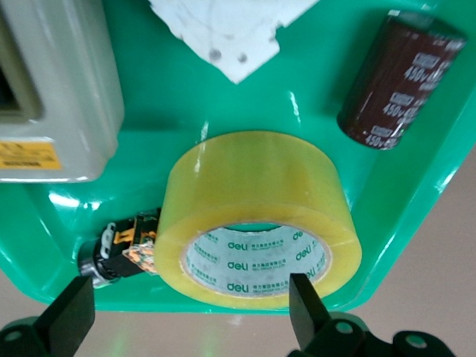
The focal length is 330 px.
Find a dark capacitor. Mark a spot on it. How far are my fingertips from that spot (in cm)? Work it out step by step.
Where the fingertips would meet: pixel (193, 280), depth ≈ 16.4 cm
Dark capacitor: pixel (401, 82), depth ≈ 12.5 cm
Forward = object depth - fingertip depth = 12.5 - 16.4 = -3.9 cm
Right of the fingertips ≈ 8.1 cm
Down from the fingertips ≈ -9.0 cm
Straight-line distance = √(forward² + right² + down²) = √((-3.9)² + 8.1² + (-9.0)²) = 12.7 cm
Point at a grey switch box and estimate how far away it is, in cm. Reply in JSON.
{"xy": [14, 74], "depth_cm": 9.9}
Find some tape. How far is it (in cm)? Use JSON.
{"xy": [258, 211], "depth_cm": 14.3}
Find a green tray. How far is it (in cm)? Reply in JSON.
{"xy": [23, 264], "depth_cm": 22.6}
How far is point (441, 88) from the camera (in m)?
0.139
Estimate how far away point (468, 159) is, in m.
0.186
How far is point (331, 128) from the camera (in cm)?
17.2
